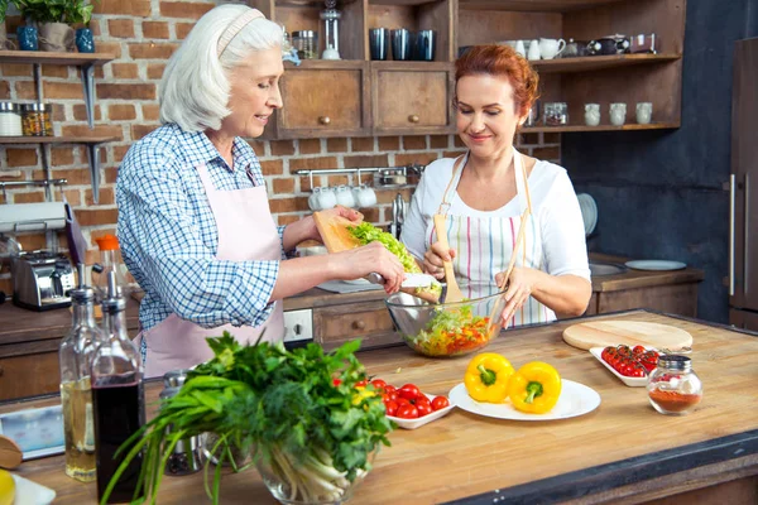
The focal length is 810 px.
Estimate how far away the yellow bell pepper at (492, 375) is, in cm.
169.6
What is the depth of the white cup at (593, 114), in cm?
409.8
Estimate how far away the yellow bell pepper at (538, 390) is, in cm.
163.1
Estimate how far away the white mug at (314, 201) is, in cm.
381.9
